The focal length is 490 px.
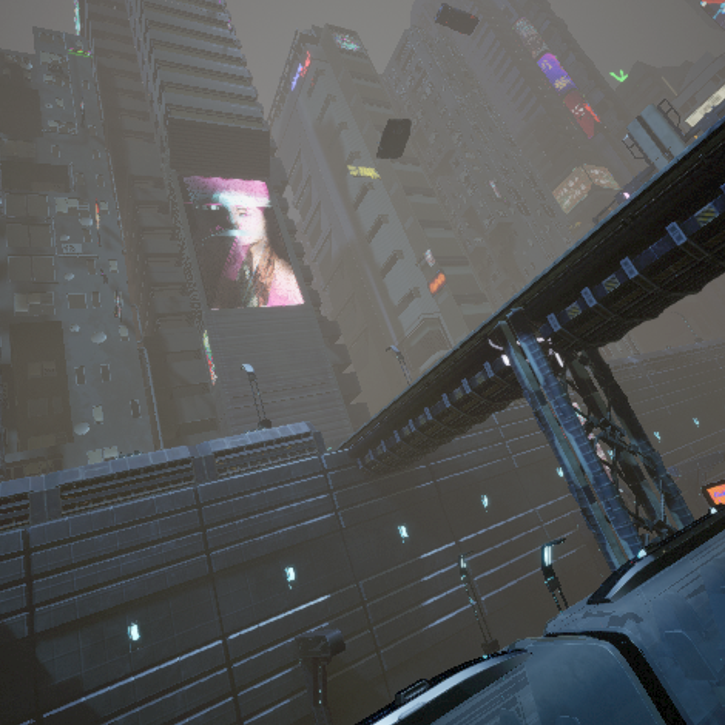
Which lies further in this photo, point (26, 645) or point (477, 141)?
point (477, 141)

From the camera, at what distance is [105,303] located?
37291mm

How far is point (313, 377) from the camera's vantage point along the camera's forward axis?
4011 centimetres

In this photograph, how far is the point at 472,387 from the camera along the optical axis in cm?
1751

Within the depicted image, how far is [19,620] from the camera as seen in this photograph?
58.9 feet

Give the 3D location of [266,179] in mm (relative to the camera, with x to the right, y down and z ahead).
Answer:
(-9442, -18186, 47893)

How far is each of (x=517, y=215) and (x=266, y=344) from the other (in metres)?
48.2

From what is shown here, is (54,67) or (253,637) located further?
(54,67)

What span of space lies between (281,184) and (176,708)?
153 feet

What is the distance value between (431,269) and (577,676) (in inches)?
2275

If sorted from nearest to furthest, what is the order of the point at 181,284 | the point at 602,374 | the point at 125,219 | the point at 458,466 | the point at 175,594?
the point at 602,374, the point at 175,594, the point at 458,466, the point at 181,284, the point at 125,219

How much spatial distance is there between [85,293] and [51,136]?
16.1 meters

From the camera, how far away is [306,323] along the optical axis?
4218cm

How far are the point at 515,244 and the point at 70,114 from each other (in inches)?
2236

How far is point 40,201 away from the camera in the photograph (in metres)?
38.9

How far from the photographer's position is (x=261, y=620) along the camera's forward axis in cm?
2133

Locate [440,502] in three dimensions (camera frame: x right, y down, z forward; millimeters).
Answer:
(4270, 7434, 27170)

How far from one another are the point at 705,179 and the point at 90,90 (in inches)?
2096

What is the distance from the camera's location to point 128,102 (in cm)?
4901

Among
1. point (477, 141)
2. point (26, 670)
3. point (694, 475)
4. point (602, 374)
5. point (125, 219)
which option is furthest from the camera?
point (477, 141)

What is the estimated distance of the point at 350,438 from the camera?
2491 cm

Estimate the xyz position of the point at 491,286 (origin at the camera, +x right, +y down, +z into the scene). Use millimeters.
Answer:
(20628, -12367, 77154)

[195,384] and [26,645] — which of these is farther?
[195,384]
